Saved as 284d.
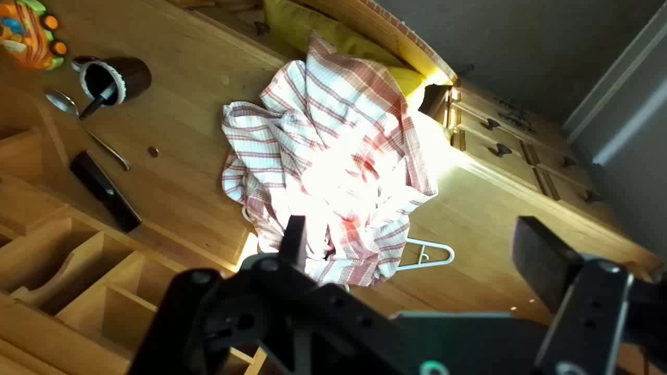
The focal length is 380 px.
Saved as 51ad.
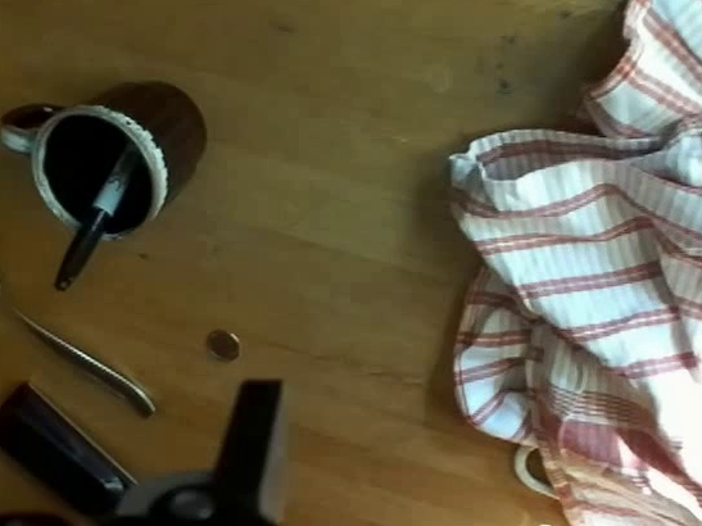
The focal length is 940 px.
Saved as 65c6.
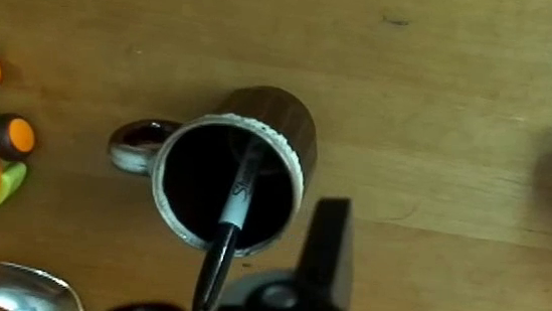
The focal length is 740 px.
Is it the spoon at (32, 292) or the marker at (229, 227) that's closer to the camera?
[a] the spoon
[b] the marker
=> b
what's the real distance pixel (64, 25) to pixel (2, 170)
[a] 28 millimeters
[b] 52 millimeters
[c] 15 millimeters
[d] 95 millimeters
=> d
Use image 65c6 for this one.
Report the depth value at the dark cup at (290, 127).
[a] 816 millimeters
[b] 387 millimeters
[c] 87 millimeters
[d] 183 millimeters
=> b
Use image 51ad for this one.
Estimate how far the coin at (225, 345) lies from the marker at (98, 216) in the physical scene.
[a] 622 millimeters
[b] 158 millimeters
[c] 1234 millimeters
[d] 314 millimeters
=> b
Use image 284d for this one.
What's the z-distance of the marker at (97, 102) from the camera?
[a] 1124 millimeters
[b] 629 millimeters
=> b
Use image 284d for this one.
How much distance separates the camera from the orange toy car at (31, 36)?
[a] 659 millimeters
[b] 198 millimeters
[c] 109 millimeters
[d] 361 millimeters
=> a
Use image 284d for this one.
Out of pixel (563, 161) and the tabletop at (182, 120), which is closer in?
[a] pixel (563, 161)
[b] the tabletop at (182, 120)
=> b
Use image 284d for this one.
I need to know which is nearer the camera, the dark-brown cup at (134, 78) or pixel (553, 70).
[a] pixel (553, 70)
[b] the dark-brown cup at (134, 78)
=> b
